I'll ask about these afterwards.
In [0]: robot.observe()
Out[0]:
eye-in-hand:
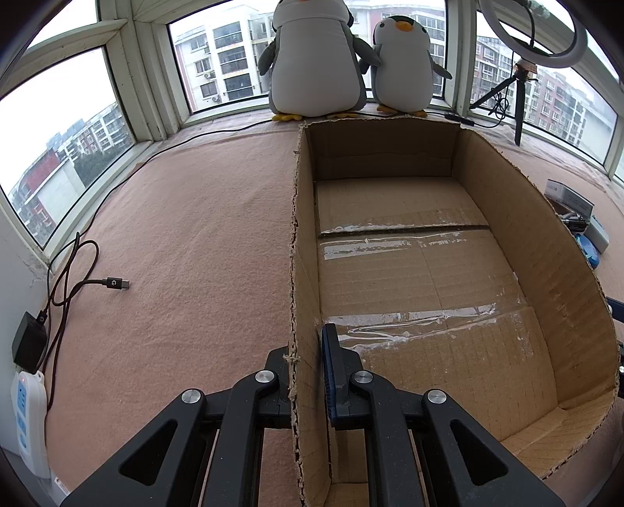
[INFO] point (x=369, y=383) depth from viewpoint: 0.075 metres
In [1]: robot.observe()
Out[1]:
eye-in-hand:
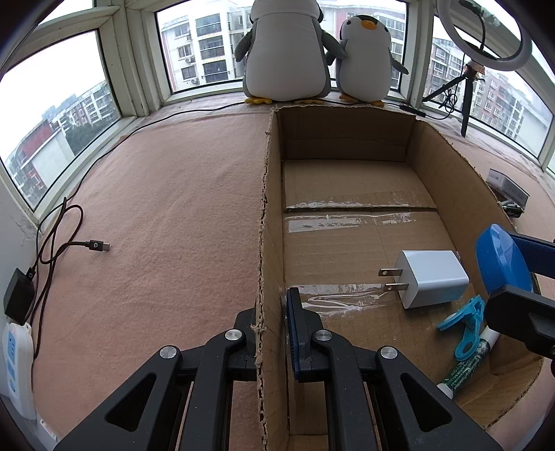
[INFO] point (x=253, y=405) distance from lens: 0.095 metres
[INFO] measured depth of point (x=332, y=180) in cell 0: 0.224 metres
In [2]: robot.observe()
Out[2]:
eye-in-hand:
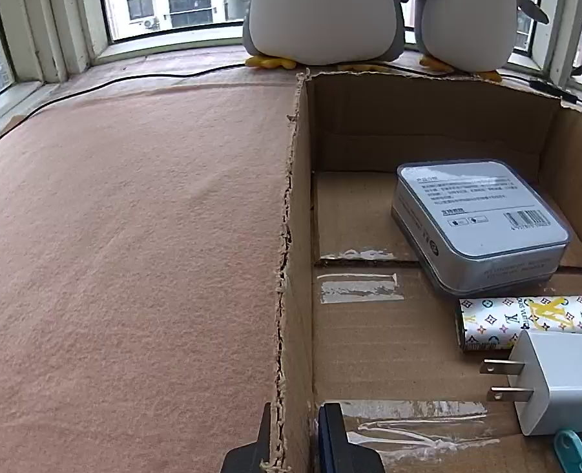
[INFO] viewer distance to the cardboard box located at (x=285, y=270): 0.097 metres
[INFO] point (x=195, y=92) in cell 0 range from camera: 0.439 metres
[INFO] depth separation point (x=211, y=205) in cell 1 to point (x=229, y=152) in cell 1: 0.057 metres
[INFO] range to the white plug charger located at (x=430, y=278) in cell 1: 0.103 metres
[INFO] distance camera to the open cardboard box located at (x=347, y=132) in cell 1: 0.198 metres
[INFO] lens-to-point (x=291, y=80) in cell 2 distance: 0.384 metres
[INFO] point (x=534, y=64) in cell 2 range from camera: 0.470 metres
